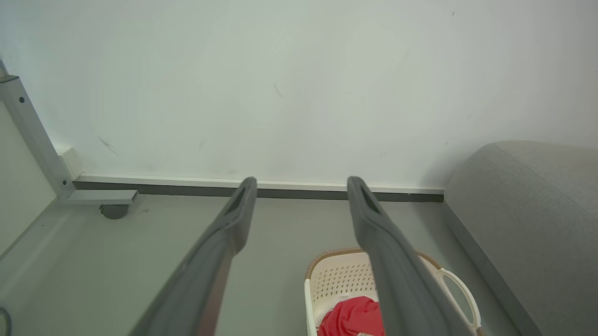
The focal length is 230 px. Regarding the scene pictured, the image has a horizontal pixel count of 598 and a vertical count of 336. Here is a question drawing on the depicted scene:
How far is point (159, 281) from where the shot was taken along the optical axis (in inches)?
19.68

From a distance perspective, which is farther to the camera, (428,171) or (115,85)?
(428,171)

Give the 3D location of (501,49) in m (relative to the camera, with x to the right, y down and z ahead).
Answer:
(0.524, -0.289, 0.562)

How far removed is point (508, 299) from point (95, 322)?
86.9cm

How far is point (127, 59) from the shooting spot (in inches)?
19.86

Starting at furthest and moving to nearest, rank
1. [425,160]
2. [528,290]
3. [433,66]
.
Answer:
[425,160] > [433,66] > [528,290]

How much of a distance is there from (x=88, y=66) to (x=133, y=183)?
32.9 centimetres

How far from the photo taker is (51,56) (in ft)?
1.583

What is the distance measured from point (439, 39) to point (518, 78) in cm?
28.8

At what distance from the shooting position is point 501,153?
1.819ft

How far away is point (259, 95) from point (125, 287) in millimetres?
532

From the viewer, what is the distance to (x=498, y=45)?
1.821 feet

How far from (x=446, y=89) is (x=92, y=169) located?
1.022 metres

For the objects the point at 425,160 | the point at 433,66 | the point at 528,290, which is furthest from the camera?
the point at 425,160

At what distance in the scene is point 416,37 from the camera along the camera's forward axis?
533 mm

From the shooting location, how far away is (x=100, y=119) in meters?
0.571

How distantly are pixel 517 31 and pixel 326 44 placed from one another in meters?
0.489

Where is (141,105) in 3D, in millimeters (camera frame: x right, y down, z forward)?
(-391, -141, 563)

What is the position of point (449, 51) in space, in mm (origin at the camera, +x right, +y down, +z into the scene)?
(378, -276, 556)

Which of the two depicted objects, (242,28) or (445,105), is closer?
(242,28)

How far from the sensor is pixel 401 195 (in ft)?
2.657

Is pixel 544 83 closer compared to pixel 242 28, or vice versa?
pixel 242 28

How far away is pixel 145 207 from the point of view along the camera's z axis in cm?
66.4
